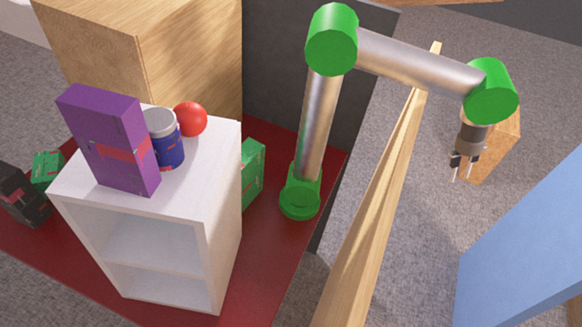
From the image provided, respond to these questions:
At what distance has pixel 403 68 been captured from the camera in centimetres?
69.8

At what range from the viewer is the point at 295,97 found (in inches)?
49.25

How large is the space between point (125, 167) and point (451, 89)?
0.637 metres

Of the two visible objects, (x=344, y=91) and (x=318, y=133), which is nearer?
(x=318, y=133)

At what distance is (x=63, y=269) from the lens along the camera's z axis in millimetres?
935

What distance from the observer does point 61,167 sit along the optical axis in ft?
3.538

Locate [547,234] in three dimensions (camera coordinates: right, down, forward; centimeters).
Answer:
(96.6, 26.8, 130.9)

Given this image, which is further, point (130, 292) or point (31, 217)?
point (31, 217)

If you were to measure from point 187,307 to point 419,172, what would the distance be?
2.018 m

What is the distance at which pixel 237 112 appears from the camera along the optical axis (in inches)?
51.39

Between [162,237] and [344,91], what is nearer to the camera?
[162,237]

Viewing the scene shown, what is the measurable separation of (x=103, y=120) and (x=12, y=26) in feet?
2.186

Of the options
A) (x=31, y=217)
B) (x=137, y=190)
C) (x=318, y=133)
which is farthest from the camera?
(x=31, y=217)

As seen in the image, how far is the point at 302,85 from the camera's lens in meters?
1.204

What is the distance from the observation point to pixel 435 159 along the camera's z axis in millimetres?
2587

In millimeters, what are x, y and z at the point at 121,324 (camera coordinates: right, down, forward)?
(-804, 767, 1649)

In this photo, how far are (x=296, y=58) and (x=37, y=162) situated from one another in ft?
2.819

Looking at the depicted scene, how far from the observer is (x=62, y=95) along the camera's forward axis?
1.455ft

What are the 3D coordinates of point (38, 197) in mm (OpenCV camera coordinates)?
(-704, 95, 968)

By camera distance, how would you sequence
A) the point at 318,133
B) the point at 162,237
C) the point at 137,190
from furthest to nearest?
the point at 318,133 > the point at 162,237 > the point at 137,190

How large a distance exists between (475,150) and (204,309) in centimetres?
78.3

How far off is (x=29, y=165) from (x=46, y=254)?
1581mm

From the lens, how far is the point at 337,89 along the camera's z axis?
76.2 cm
